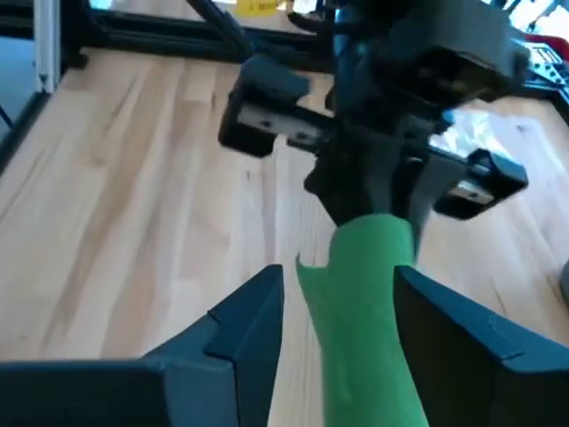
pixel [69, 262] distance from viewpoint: 33.9 cm
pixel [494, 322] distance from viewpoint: 7.0 cm
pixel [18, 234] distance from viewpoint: 35.1 cm
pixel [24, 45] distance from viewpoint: 53.8 cm
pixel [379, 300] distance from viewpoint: 16.0 cm
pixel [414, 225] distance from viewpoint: 18.5 cm
